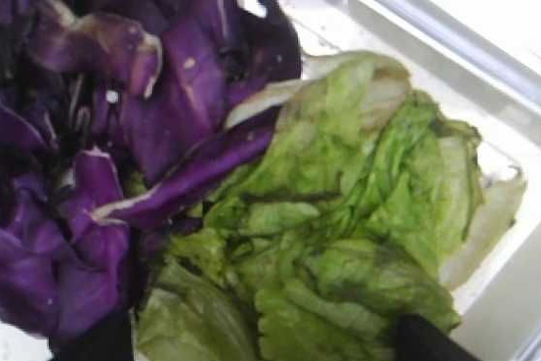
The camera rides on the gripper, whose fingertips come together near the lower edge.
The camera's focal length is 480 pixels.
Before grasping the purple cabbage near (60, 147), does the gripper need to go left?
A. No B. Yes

B

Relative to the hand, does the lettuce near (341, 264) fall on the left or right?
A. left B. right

B

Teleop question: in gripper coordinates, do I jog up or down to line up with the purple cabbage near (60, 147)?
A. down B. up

B

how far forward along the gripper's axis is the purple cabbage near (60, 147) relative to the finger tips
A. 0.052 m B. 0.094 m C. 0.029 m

C

